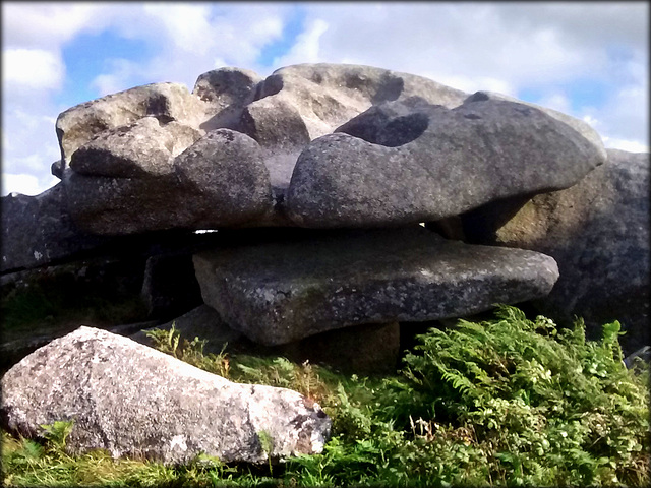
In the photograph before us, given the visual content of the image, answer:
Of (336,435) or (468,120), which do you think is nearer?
(336,435)

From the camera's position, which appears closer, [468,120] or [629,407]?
[629,407]

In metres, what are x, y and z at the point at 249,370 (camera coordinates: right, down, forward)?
(-0.57, 0.95, 4.95)

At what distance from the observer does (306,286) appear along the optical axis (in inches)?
213

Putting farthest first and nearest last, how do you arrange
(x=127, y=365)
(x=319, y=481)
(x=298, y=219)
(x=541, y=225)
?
(x=541, y=225) → (x=298, y=219) → (x=127, y=365) → (x=319, y=481)

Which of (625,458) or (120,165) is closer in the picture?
(625,458)

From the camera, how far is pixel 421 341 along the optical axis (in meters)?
5.59

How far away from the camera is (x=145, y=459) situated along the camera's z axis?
13.4 feet

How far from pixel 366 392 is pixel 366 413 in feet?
1.79

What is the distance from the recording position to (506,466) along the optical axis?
385 centimetres

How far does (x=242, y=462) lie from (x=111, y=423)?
90 cm

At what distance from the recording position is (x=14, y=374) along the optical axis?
4625mm

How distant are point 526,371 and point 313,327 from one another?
184 cm

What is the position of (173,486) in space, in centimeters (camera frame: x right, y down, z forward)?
(-89, 142, 388)

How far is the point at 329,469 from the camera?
3.99m

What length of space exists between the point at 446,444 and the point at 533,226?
3.55 metres

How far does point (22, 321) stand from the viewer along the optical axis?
6.83 metres

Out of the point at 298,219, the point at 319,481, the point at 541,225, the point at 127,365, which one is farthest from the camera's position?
the point at 541,225

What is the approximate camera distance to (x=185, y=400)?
169 inches

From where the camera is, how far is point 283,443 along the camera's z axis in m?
4.07

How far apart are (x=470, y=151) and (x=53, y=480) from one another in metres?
4.05

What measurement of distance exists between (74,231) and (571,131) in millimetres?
5101

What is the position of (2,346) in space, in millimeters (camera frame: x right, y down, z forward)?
(-3067, 971, 6301)
